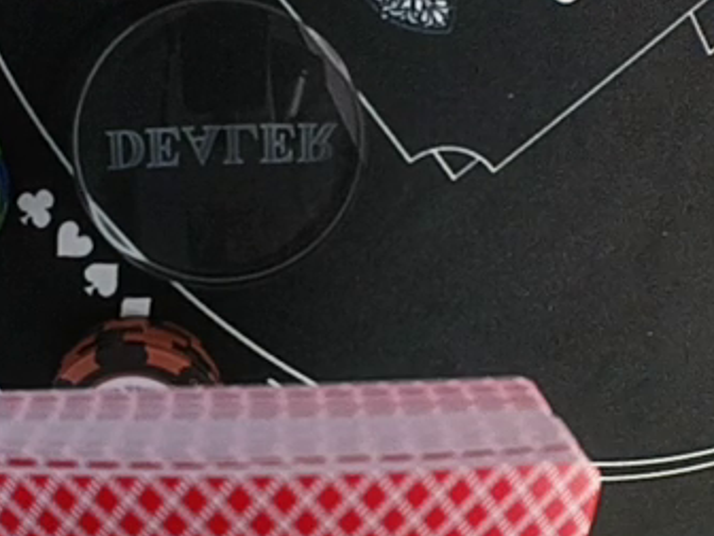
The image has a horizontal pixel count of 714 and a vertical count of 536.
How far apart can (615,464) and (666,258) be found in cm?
6.1

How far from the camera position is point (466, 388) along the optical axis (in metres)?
0.075

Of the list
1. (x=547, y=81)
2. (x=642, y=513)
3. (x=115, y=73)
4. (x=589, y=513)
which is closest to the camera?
(x=589, y=513)

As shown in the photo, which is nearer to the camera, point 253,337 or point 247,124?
point 247,124

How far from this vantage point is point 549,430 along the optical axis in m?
0.068

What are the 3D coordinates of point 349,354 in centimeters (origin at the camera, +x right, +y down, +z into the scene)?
(-0.2, 2.0, 16.8)

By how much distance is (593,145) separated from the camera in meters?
0.163

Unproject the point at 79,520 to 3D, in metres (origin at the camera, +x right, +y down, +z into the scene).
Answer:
(-0.024, 0.022, 0.058)

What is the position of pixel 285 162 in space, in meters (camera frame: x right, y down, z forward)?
(-0.014, -0.021, 0.144)

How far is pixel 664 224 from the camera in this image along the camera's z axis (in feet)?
0.567

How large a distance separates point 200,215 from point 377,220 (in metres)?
0.039

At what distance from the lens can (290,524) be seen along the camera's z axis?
0.060 m

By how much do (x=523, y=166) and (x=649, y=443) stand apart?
0.093 metres

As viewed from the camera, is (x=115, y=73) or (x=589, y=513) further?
(x=115, y=73)

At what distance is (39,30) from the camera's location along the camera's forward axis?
0.438 feet

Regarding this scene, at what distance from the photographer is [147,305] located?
0.511ft

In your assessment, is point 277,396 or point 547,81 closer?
point 277,396

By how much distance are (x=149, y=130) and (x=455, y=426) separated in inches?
3.78

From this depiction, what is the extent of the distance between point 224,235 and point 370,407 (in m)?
0.085

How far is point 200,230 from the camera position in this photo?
0.146 metres

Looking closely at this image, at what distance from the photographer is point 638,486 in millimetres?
199

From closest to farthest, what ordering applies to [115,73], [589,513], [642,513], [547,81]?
[589,513] < [115,73] < [547,81] < [642,513]

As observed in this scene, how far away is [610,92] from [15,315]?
0.484ft
